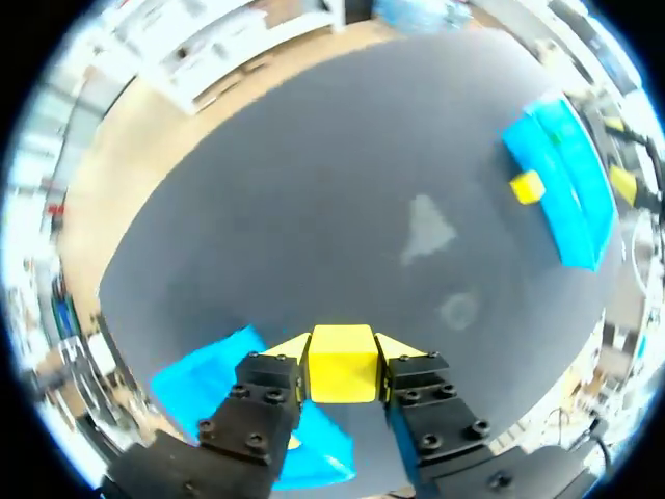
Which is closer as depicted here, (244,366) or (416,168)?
(244,366)

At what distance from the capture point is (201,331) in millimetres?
222

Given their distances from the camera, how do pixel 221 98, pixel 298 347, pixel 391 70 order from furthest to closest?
pixel 221 98 → pixel 391 70 → pixel 298 347

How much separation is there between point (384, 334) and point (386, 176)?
0.166 m

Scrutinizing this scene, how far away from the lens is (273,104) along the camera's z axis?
0.213 m

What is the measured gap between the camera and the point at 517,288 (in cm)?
21.5

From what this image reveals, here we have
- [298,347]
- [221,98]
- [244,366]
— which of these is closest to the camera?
[244,366]

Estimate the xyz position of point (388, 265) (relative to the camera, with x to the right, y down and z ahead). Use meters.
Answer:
(0.046, 0.012, 0.217)

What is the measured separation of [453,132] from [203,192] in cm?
31.1

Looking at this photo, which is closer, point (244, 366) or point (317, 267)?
point (244, 366)

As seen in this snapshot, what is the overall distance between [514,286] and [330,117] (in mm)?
305

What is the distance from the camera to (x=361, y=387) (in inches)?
3.55

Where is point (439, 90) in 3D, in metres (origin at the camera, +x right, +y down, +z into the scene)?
(0.128, -0.216, 0.209)

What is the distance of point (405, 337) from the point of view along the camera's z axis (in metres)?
0.219

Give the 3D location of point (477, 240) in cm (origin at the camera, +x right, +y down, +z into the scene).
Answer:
(15.3, -1.5, 21.4)

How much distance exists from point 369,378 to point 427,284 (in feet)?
0.493

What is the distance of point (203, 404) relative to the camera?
0.192m

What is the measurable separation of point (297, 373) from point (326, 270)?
143 mm

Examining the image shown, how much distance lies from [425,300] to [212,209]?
0.259 m

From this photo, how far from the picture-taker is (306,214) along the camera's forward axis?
216 mm

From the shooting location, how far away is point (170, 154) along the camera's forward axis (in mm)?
932

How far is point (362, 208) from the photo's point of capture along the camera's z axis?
0.215m
